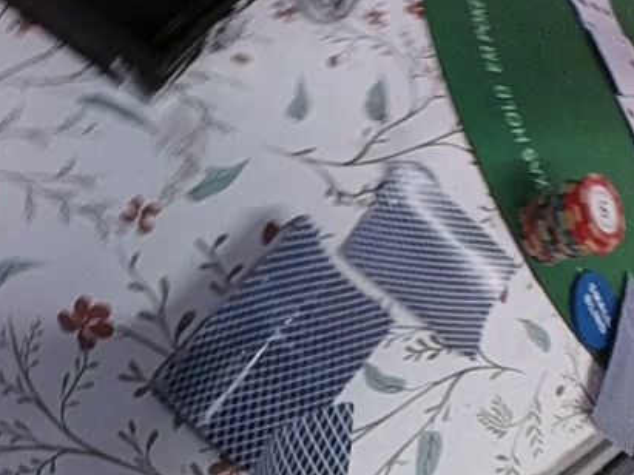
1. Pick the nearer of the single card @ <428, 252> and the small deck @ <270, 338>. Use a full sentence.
For the single card @ <428, 252> versus the small deck @ <270, 338>, closer to the camera is the small deck.
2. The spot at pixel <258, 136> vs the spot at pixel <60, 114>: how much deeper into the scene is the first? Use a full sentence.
The spot at pixel <258, 136> is farther from the camera than the spot at pixel <60, 114> by 3.7cm.
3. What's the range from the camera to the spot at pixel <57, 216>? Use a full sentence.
The distance from the camera to the spot at pixel <57, 216> is 17.9cm.
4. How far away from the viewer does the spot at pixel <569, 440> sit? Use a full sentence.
The spot at pixel <569, 440> has a depth from the camera of 26.8cm.
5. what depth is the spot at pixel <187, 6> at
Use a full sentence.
Measured from the camera, the spot at pixel <187, 6> is 18.9cm away.
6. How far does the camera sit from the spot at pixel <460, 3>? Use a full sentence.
The z-distance from the camera to the spot at pixel <460, 3> is 31.9cm.
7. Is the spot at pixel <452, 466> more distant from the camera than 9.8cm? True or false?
True
